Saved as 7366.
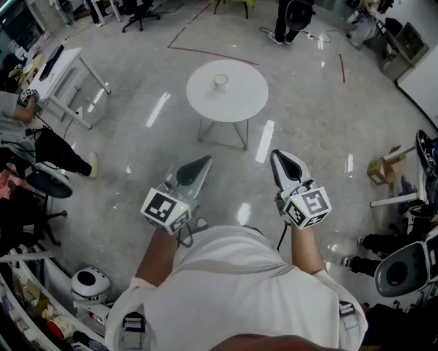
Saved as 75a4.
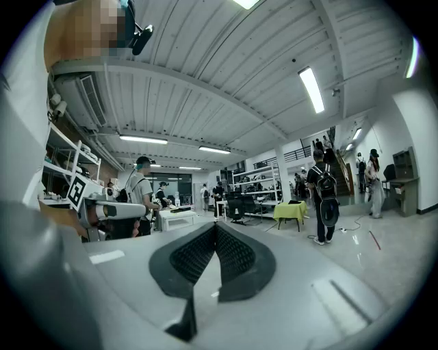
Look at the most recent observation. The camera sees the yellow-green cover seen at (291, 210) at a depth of 2.22 m.
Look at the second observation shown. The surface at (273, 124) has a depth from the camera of 2.95 m.
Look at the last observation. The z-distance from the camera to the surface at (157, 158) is 4.74 m.
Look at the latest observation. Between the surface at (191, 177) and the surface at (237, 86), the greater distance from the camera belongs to the surface at (191, 177).
